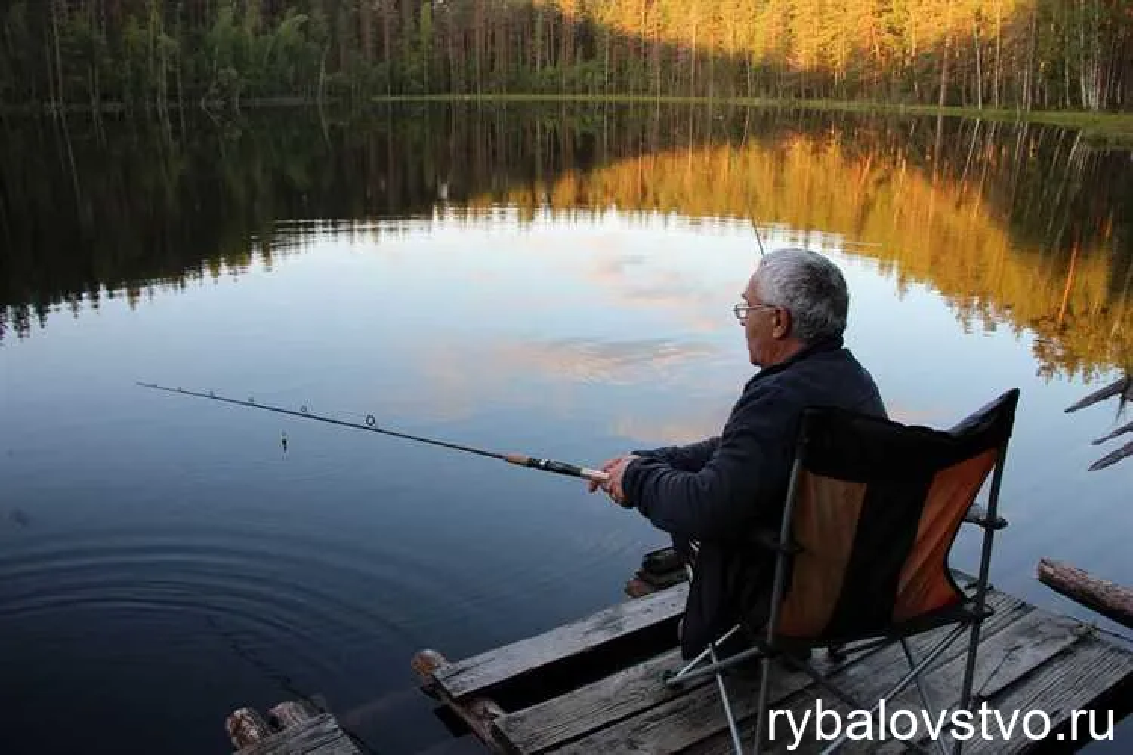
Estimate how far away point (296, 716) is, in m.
3.799
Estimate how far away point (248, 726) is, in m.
3.697
